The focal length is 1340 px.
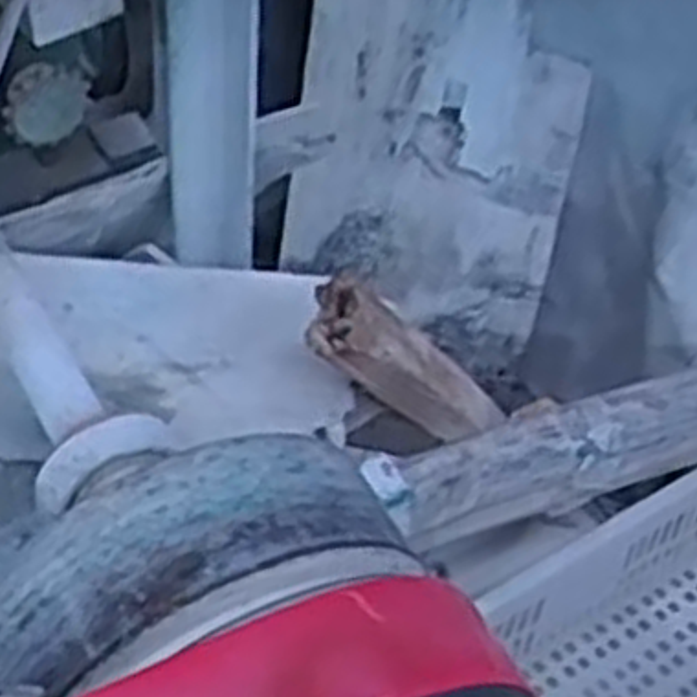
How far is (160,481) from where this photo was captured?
686 millimetres

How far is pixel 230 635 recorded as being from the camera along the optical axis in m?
0.62

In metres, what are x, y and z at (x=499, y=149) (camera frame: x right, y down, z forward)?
(0.164, -0.214, 1.493)

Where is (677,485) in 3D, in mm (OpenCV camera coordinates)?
(321, 134, 1312)

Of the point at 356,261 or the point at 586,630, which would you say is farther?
the point at 356,261

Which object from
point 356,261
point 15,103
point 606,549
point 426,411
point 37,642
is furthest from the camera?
point 356,261

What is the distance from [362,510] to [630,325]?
0.84 metres

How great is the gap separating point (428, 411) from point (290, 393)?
0.420 feet

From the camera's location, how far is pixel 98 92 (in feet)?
4.08

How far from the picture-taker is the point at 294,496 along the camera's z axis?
700mm

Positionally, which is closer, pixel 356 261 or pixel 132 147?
pixel 132 147

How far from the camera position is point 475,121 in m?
1.49

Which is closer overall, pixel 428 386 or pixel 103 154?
pixel 428 386

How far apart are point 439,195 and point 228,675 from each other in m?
0.99

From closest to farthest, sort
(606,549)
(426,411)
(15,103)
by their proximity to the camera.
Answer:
(15,103)
(426,411)
(606,549)

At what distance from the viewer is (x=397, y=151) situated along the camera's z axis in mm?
1511

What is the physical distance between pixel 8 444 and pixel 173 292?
210 millimetres

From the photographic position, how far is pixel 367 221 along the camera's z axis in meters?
1.55

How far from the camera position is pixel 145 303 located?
108.7cm

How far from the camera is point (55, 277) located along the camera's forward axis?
3.439 feet

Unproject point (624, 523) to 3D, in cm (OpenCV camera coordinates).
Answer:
(26.5, 16.9, 128.7)

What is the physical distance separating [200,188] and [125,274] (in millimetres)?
97

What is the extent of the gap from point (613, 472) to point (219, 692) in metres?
0.80
